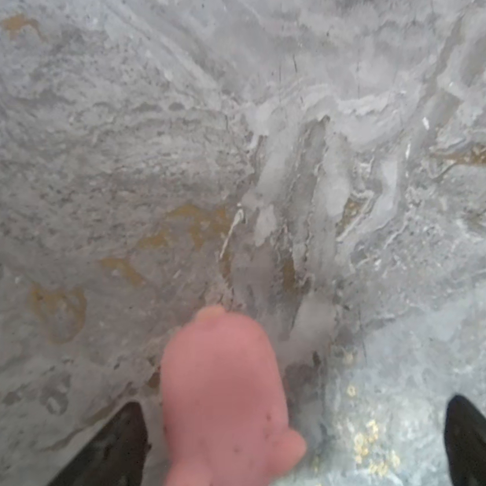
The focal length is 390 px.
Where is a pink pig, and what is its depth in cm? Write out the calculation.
Pixel: (234, 444)
Opposite edges: (162, 408), (287, 407)
Span in pixels = √((287 − 162)² + (408 − 407)²) = 125 px
Actual span ≈ 3.0 cm
Distance = focal length × actual span / span in pixels = 390 × 3.0 / 125 = 9.4 cm
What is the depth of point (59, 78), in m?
0.11
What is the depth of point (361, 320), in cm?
12.4
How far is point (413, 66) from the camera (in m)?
0.14
